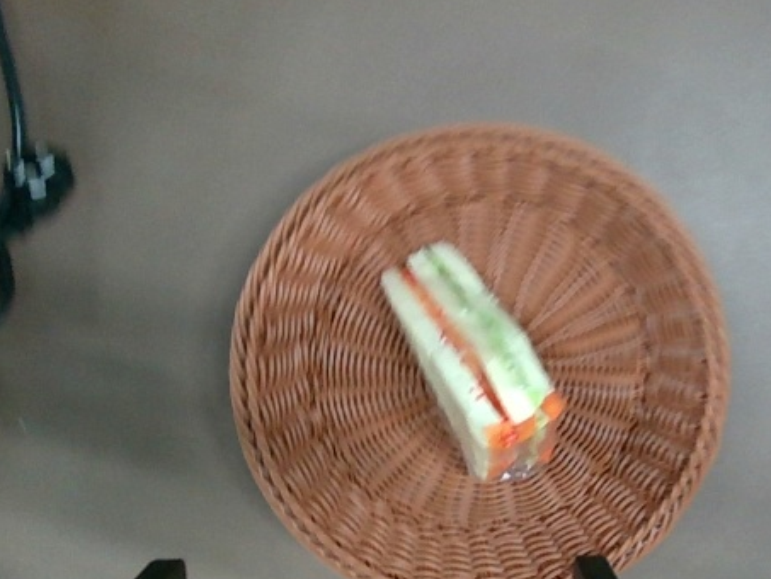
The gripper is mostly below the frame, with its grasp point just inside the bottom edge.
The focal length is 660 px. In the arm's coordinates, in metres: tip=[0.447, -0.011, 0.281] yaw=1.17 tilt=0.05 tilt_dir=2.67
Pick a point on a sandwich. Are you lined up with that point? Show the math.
Sandwich: pixel (468, 358)
Where the gripper would land: (438, 402)
Gap right in the image ≈ 0.016 m
Gap up in the image ≈ 0.026 m
Image right, in the arm's axes = (cos(yaw), sin(yaw)) = (cos(1.17), sin(1.17)) = (0.390, 0.921)
Image up, in the arm's axes = (-sin(yaw), cos(yaw)) = (-0.921, 0.390)
Move = gap right × image right + gap up × image up = 0.016 × (0.390, 0.921) + 0.026 × (-0.921, 0.390) = (-0.018, 0.025) m
Goal = tip + move = (0.447, -0.011) + (-0.018, 0.025) = (0.429, 0.014) m
Length of the move = √((-0.018)² + 0.025²) = 0.031 m
Lined up (within 0.02 m)? 0.031 ≥ 0.02, so no
